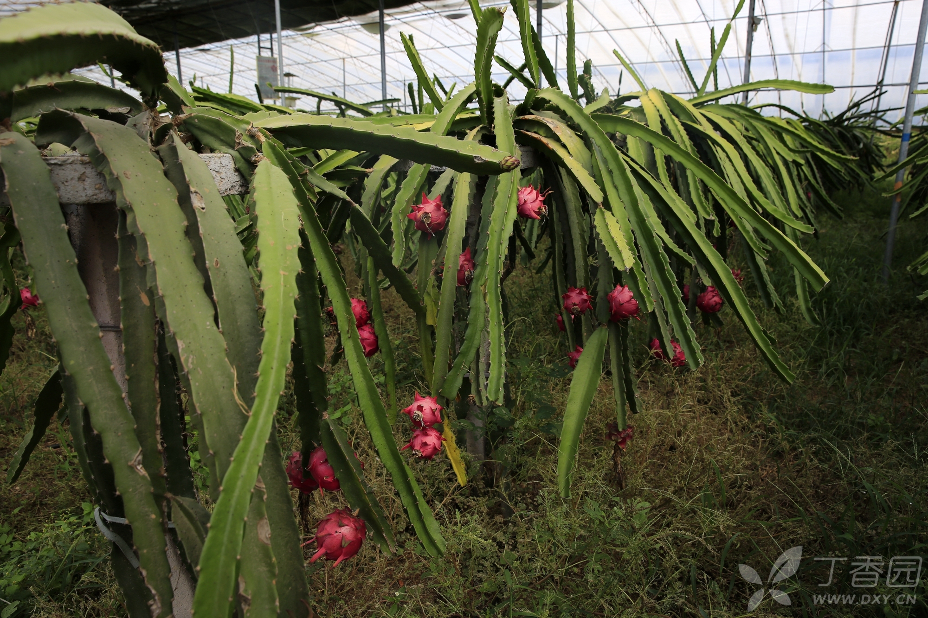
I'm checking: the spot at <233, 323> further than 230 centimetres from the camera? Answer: no
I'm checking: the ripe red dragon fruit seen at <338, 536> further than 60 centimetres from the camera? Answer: yes
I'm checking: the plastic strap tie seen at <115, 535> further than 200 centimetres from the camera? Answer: no
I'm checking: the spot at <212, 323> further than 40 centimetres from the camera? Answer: yes
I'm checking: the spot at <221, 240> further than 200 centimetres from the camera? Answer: no
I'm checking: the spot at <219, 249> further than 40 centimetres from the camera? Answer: yes
